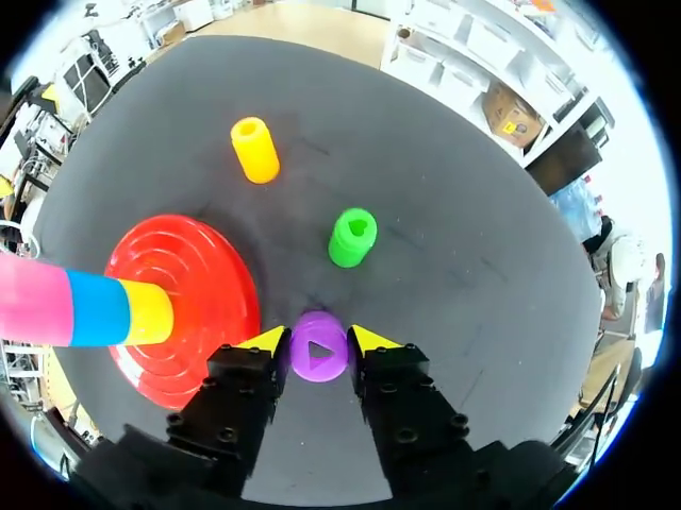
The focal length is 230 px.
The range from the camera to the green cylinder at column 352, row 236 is 13 cm.
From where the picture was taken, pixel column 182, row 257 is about 14 cm away.
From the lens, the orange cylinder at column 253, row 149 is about 15 cm away.
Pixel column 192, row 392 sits 12 cm from the camera.
